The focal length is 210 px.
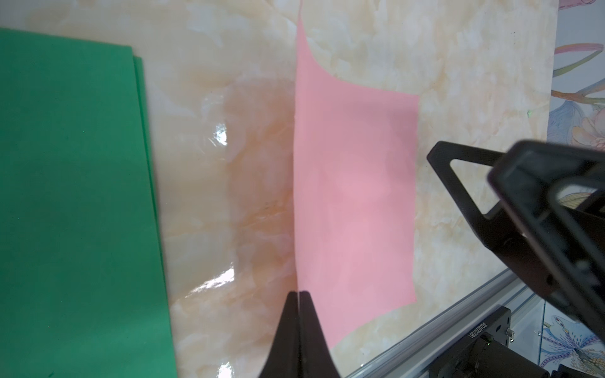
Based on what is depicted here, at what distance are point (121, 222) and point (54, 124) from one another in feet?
0.149

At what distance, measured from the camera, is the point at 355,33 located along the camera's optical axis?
0.517 ft

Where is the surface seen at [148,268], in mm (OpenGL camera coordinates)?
(-76, -40, -107)

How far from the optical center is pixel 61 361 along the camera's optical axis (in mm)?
94

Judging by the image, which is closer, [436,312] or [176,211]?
[176,211]

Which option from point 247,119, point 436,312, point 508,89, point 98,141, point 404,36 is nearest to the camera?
point 98,141

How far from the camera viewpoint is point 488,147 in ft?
0.893

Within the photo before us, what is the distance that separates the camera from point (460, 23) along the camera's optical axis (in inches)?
8.65

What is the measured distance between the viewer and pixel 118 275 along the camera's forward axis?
0.101 m

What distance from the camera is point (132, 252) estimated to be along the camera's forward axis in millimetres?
103

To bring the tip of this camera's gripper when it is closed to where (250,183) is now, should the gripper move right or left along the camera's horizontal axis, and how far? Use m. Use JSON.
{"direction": "left", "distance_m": 0.030}

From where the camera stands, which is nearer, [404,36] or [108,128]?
[108,128]

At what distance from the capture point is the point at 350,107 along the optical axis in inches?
6.27

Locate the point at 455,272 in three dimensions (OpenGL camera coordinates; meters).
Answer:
(0.191, -0.102, -0.259)

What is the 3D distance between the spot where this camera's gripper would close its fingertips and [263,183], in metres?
0.068

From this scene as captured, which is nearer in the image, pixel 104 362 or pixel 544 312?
pixel 104 362

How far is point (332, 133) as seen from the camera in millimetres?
153

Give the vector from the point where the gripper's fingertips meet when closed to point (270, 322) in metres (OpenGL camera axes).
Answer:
(-0.020, -0.038, -0.049)

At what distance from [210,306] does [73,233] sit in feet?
0.241

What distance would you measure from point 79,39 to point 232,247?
0.375 ft

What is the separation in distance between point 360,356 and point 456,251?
0.164 meters

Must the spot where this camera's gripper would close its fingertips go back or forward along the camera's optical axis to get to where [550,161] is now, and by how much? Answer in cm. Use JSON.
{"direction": "back", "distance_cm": 4.1}

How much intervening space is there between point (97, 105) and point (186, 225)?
0.064 m

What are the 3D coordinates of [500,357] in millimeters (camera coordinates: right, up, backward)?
(256, -206, -268)

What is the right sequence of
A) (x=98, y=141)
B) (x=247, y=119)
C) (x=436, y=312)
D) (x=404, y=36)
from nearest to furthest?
(x=98, y=141)
(x=247, y=119)
(x=404, y=36)
(x=436, y=312)

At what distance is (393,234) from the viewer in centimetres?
19.5

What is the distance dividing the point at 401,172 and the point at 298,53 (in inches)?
5.11
